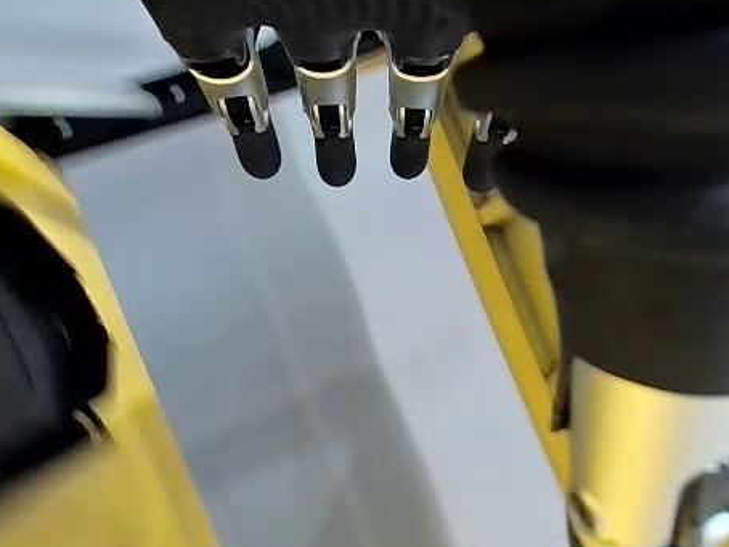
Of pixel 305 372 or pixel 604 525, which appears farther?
pixel 305 372

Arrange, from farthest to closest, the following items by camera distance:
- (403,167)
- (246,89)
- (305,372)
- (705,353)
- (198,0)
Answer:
(305,372)
(403,167)
(246,89)
(198,0)
(705,353)

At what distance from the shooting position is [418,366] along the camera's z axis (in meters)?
0.79

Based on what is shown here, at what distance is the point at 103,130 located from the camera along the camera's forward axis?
550 millimetres

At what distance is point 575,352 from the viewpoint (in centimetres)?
7.3

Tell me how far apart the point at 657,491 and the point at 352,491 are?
0.75m

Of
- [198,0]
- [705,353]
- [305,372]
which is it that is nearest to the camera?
[705,353]

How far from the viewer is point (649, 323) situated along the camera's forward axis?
0.06 meters

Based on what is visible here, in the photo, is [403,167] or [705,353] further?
[403,167]

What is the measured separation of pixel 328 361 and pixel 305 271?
14.4 centimetres

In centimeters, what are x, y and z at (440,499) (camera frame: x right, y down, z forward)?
(12.1, 36.0, 77.4)

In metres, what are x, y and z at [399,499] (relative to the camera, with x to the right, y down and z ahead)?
(0.054, 0.356, 0.765)

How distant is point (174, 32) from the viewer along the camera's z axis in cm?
10.7

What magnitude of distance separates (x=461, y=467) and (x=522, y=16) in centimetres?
81.0

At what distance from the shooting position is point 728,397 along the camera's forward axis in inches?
2.46

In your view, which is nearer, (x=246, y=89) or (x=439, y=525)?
(x=246, y=89)

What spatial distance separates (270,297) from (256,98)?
2.061 ft

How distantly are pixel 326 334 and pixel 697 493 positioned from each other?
71.4 centimetres

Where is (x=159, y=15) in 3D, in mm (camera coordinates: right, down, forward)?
(-39, -49, 101)

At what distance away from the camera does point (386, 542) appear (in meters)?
0.76

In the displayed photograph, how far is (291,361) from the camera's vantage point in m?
0.76

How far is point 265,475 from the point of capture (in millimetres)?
738

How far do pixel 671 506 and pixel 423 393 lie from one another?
732mm
